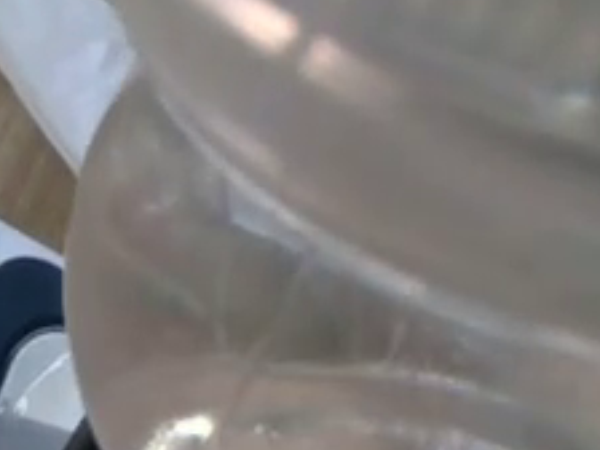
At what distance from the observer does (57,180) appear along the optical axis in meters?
0.280

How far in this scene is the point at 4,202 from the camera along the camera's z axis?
26.3cm

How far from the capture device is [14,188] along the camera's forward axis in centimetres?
26.7

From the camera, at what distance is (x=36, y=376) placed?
0.201 m
